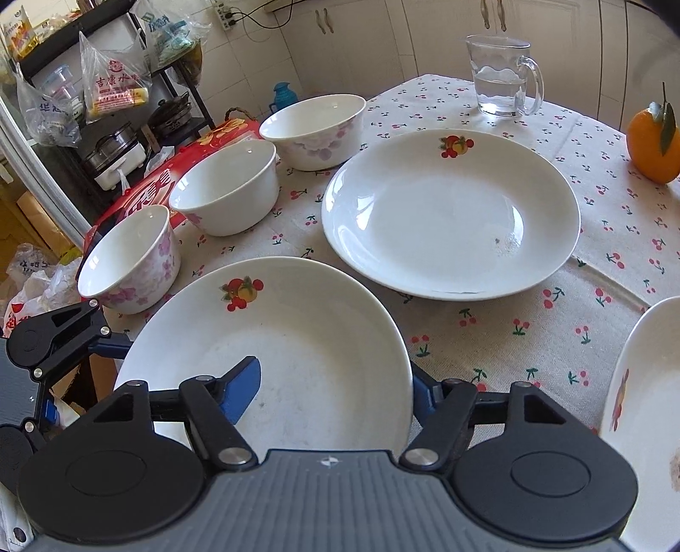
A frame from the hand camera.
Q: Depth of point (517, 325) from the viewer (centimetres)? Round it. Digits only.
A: 16
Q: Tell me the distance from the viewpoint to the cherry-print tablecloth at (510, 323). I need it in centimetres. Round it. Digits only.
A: 16
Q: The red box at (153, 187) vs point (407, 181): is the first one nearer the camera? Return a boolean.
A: false
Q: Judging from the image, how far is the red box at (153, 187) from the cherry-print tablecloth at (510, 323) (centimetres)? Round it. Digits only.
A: 59
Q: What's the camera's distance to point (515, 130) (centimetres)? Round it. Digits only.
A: 27
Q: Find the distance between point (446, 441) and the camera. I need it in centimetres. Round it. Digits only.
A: 6
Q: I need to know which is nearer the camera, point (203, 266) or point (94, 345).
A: point (94, 345)
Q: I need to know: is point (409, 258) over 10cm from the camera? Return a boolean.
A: true
